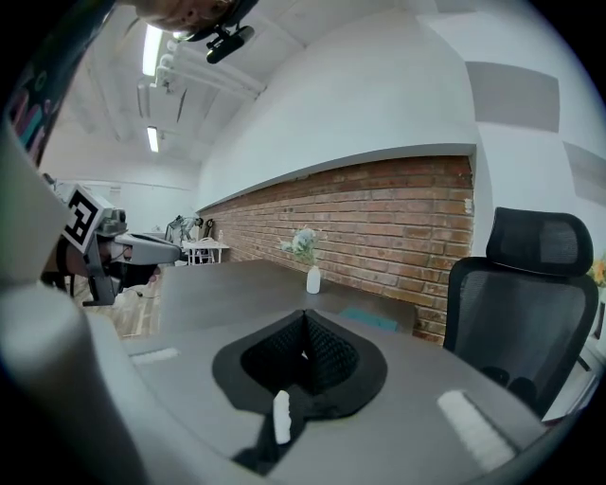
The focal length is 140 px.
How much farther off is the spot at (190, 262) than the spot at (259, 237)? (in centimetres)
69.2 centimetres
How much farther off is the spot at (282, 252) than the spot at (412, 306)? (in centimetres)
62.4 centimetres
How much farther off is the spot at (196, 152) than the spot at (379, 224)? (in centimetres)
253.9 centimetres
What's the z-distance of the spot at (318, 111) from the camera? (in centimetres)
70.8 centimetres
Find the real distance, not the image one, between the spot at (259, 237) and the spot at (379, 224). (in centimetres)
108.0 centimetres
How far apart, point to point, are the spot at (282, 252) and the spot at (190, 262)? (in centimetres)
203.8 centimetres
